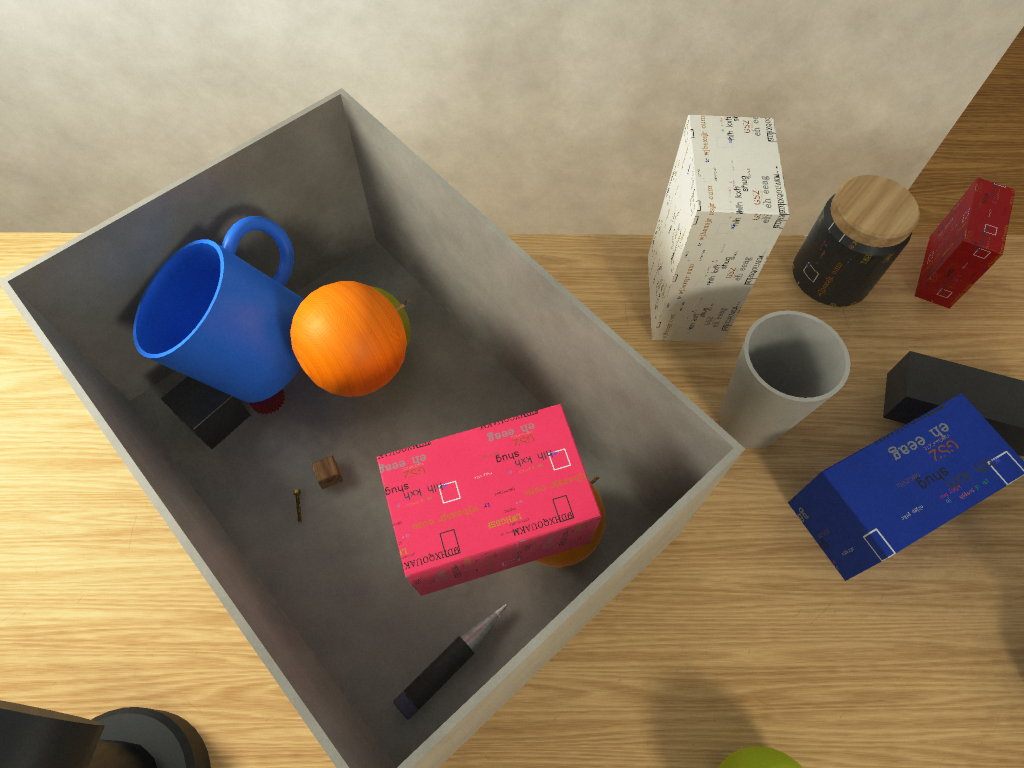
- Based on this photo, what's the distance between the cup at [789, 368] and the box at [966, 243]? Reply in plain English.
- The box at [966, 243] lies at a distance from the cup at [789, 368] of about 18.5 cm.
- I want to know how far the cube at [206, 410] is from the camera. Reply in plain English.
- The depth at the cube at [206, 410] is 55.2 cm.
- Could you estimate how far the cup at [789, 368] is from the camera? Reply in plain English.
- From the lens, the cup at [789, 368] is about 56.5 cm away.
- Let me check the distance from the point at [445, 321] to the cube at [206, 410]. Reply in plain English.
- Measured in 3D, the distance from the point at [445, 321] to the cube at [206, 410] is 20.7 cm.
